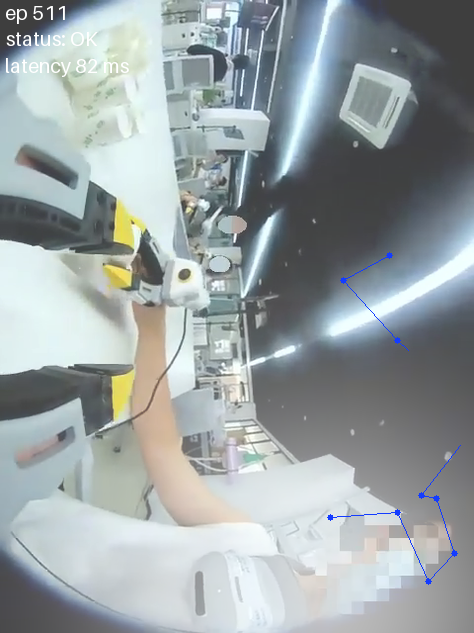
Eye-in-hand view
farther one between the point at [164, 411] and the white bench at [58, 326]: The point at [164, 411]
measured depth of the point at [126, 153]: 0.35 metres
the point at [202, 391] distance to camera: 1.87 metres
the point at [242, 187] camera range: 5.44 metres
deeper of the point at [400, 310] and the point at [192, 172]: The point at [192, 172]
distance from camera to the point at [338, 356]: 2.78 metres
